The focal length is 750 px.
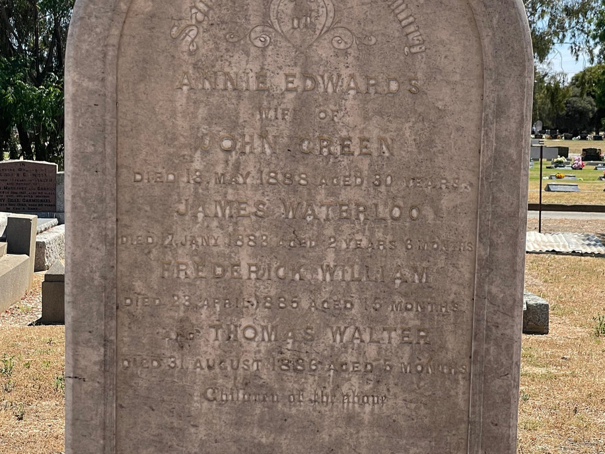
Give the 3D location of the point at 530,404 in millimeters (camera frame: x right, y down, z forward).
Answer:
(1687, 1308, 5581)

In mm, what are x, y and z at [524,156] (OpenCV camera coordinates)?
(859, -270, 2916)

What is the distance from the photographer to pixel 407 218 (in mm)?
2969

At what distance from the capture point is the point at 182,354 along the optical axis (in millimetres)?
3031

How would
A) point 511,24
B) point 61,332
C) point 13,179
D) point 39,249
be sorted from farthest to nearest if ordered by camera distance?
point 13,179 → point 39,249 → point 61,332 → point 511,24

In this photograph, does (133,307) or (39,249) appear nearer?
(133,307)

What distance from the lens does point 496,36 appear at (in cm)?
284

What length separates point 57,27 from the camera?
17.6 m

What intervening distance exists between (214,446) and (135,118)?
53.2 inches

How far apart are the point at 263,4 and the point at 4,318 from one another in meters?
6.51

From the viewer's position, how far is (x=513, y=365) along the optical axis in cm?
299

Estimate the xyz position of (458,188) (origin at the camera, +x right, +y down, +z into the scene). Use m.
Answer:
(0.61, -0.15, 2.95)

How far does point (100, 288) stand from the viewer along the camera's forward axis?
2961 millimetres

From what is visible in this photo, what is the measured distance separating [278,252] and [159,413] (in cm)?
81

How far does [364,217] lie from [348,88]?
1.66ft

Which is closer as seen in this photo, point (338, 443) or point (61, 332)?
point (338, 443)

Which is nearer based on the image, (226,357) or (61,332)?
(226,357)

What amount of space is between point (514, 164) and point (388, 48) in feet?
2.17

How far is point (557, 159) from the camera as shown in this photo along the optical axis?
129 ft

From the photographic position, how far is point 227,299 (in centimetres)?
302

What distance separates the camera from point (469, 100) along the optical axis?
2.90 m

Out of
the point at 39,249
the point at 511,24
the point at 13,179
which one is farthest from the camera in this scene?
the point at 13,179

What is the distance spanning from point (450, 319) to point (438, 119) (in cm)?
79
